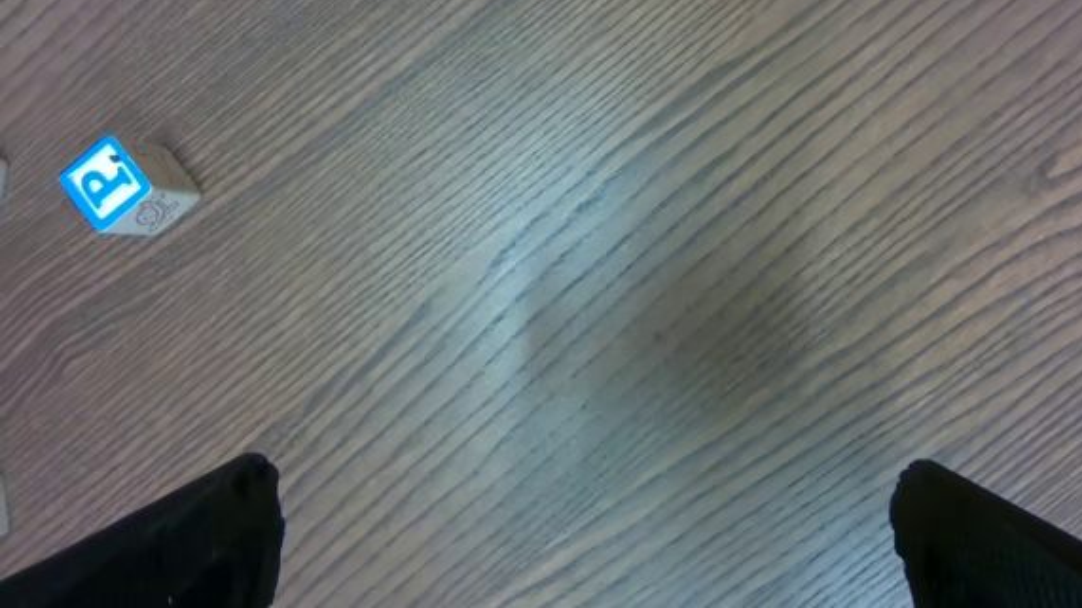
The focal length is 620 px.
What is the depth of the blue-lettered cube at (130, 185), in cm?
25.0
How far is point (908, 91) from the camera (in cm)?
25.9
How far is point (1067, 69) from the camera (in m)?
0.255
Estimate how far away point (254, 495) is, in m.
0.087
